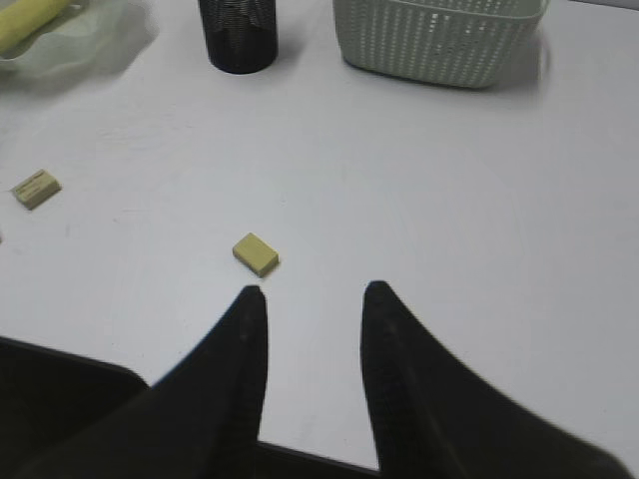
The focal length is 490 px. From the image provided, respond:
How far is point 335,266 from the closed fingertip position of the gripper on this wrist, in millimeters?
263

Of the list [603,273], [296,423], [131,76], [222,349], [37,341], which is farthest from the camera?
[131,76]

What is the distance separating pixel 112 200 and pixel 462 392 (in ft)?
1.322

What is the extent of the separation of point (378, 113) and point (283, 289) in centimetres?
21.8

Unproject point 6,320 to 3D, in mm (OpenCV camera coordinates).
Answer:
(-227, 72, 356)

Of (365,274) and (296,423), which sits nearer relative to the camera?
(296,423)

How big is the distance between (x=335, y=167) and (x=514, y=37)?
0.199 m

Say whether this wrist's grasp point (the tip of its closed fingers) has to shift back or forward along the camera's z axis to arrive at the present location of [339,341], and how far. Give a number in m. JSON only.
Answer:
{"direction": "forward", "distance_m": 0.226}

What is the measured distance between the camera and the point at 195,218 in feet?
1.347

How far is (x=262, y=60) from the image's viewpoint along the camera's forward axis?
0.523 meters

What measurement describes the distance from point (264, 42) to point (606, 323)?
1.321 ft

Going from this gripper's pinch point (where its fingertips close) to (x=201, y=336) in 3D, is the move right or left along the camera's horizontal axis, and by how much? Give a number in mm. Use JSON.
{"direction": "left", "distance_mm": 84}

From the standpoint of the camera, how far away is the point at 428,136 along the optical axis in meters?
0.472

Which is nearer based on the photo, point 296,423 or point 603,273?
point 296,423

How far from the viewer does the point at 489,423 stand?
66 mm

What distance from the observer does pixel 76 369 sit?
33.8 cm

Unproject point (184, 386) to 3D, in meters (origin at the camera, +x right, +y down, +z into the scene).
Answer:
(-0.021, 0.025, 0.075)

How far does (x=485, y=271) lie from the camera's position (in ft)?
1.255

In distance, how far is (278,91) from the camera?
509 millimetres

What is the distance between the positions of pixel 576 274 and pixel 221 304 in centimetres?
27.3

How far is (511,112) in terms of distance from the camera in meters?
0.493

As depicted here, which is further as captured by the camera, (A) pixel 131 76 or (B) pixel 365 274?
(A) pixel 131 76

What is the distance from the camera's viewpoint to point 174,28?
569 millimetres

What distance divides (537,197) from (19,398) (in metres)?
0.424

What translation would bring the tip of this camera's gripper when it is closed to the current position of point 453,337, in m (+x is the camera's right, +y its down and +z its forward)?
(0.095, 0.058, 0.229)

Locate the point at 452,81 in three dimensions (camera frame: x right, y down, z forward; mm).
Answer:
(134, -143, 502)

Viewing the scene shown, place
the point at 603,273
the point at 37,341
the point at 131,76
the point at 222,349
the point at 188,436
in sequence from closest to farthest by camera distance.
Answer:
the point at 188,436 < the point at 222,349 < the point at 37,341 < the point at 603,273 < the point at 131,76
